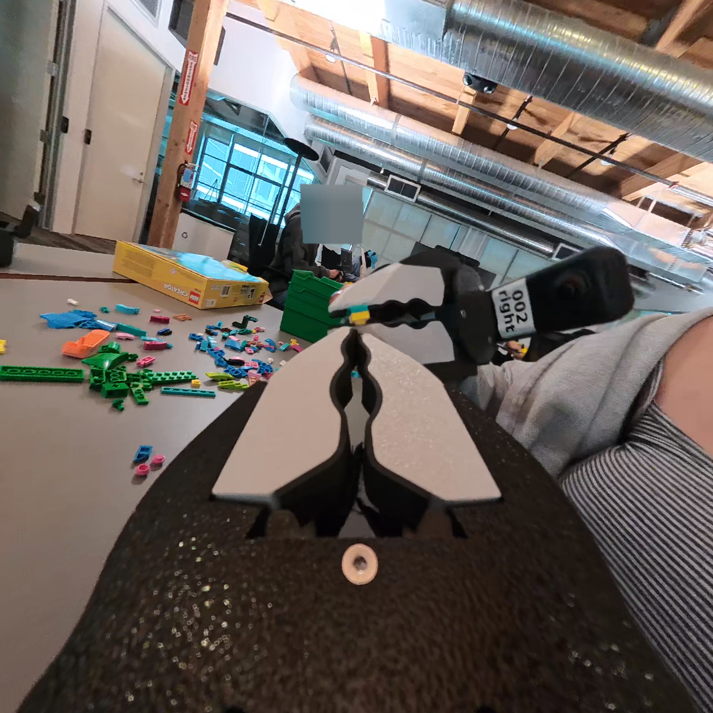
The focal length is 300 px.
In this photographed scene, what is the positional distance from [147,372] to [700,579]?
42.3 cm

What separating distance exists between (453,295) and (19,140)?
5.12m

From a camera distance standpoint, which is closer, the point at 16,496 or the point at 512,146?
the point at 16,496

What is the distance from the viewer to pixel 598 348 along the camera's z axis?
299 millimetres

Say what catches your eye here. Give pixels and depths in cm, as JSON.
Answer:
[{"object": "big grey table", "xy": [76, 443], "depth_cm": 19.8}, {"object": "yellow box", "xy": [185, 276], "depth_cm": 54.8}]

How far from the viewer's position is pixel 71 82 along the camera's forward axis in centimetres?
303.8

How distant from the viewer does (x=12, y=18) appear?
111.85 inches

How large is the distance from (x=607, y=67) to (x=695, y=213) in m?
3.34

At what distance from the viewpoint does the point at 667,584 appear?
16.6 cm

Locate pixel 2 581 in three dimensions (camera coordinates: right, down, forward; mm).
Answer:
(-148, 94, 125)

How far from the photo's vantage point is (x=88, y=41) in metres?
3.04

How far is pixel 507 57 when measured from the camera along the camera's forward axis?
6.905ft

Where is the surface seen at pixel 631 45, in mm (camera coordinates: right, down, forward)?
(1752, -1979, 1906)

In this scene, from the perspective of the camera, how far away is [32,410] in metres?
0.21

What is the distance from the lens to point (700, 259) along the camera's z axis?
3.81m

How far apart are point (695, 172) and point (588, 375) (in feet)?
16.16

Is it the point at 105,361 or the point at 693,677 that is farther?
the point at 105,361

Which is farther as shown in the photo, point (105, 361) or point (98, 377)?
point (105, 361)
